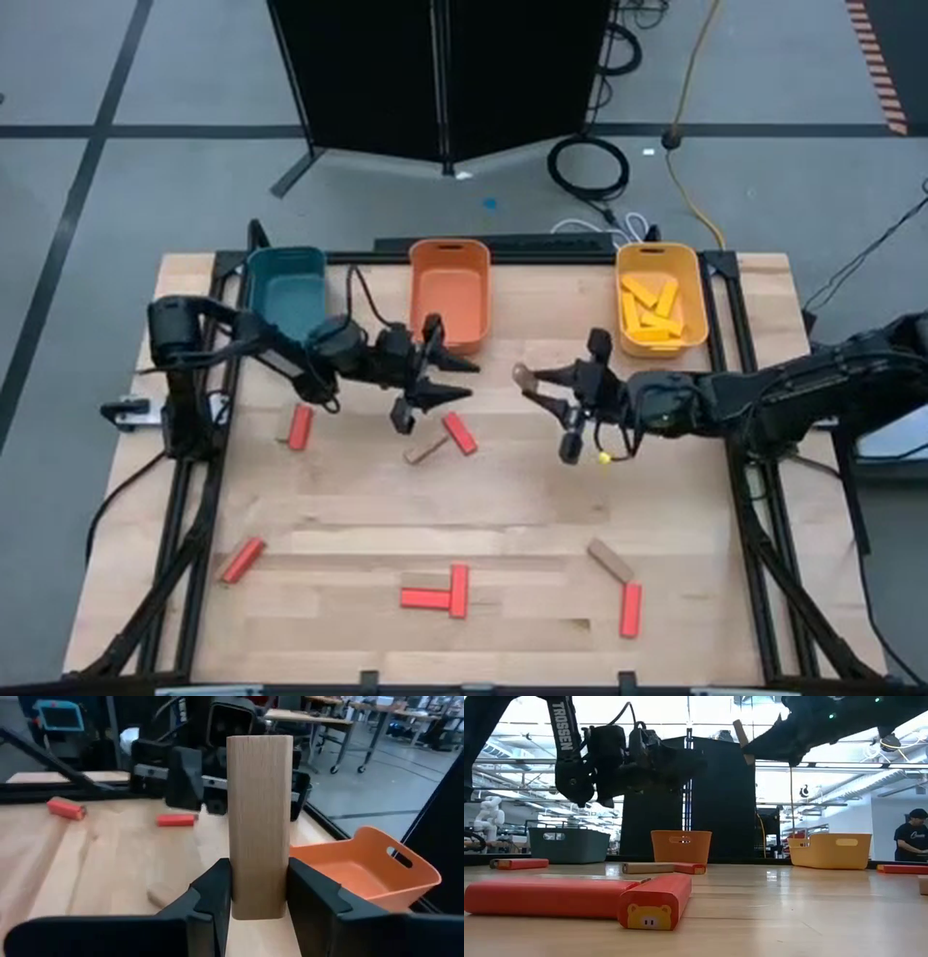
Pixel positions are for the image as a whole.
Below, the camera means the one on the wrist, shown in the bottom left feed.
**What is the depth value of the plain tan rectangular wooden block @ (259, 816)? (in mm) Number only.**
93

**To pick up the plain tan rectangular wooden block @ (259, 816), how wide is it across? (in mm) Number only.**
24

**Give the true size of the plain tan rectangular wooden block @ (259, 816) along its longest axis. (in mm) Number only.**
75

